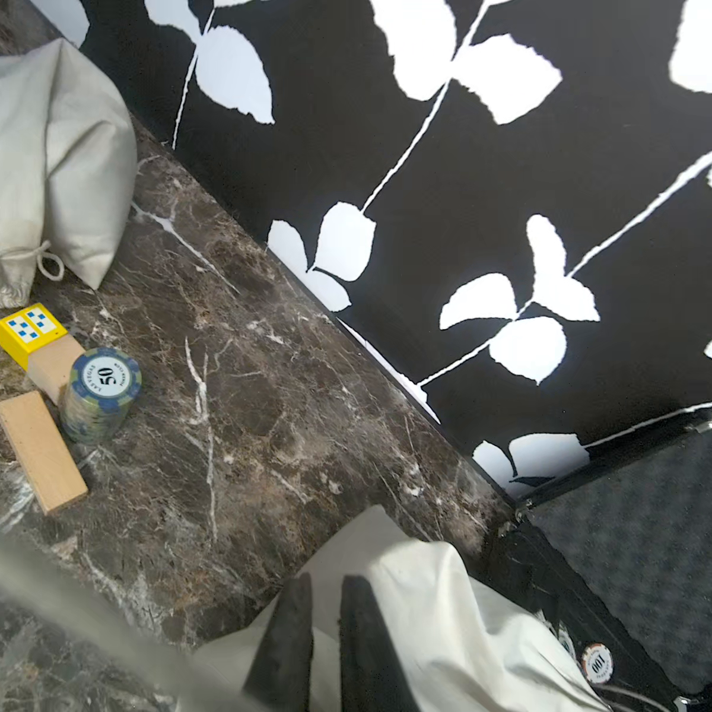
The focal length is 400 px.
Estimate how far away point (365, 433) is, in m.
0.443
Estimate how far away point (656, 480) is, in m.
0.395
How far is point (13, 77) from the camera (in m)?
0.277
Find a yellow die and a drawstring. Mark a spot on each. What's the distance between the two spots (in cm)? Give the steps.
Yellow die: at (28, 330), depth ≈ 27.1 cm
Drawstring: at (16, 253), depth ≈ 24.4 cm
Gap across the image ≈ 4.3 cm
Depth gap = 27.1 - 24.4 = 2.7 cm
Total distance = √(gap across the image² + depth gap²) = √(4.3² + 2.7²) = 5.1 cm
